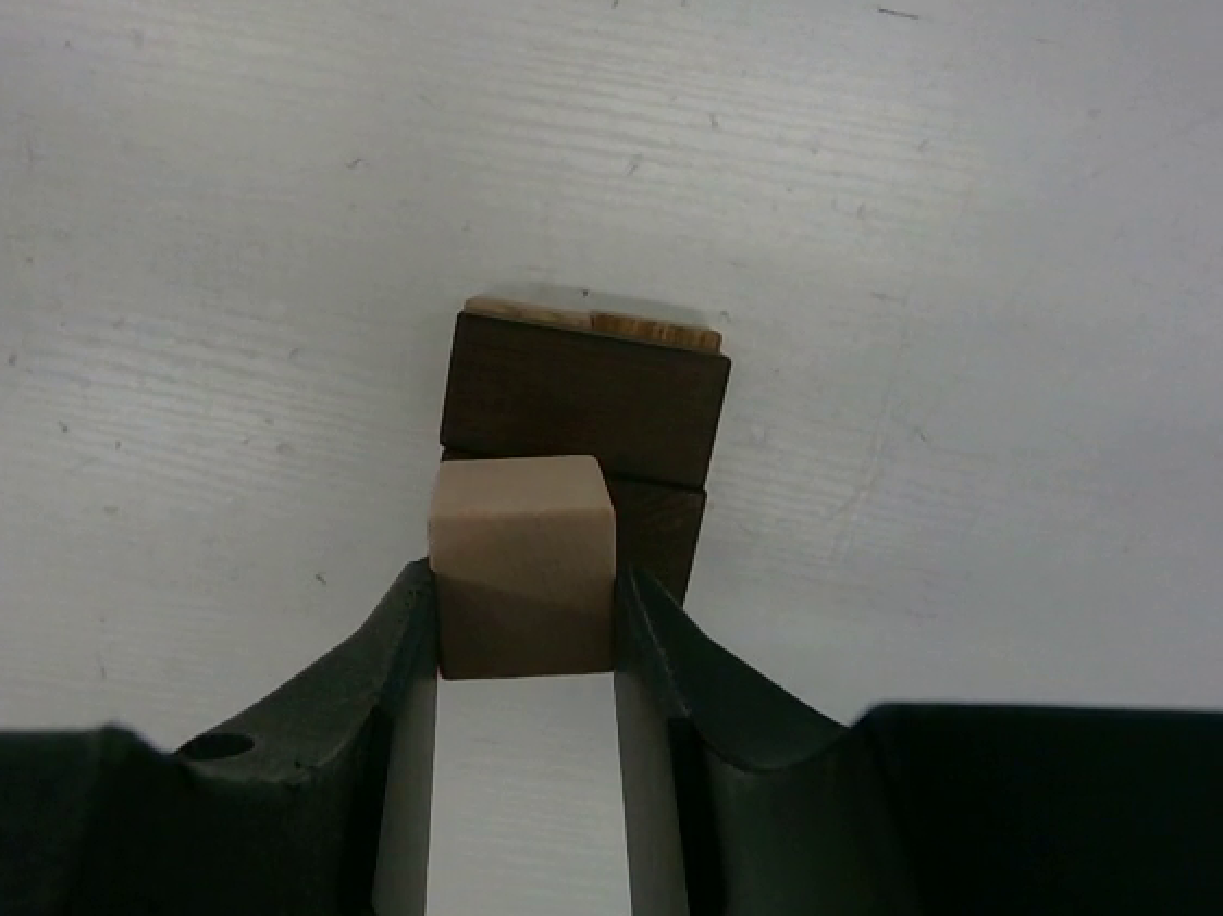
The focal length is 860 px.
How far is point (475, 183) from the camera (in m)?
0.200
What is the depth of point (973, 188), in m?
0.199
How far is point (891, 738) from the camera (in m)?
0.040
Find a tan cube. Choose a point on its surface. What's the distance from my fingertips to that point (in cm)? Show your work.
Where the fingertips would meet: pixel (536, 569), depth ≈ 14.9 cm
Tan cube: pixel (523, 551), depth ≈ 14.6 cm
Forward = object depth - fingertip depth = 14.6 - 14.9 = -0.3 cm
Right of the fingertips ≈ -0.2 cm
Down from the fingertips ≈ -0.3 cm
Straight-line distance = sqrt(forward^2 + right^2 + down^2) = sqrt((-0.3)^2 + (-0.2)^2 + (-0.3)^2) = 0.5 cm
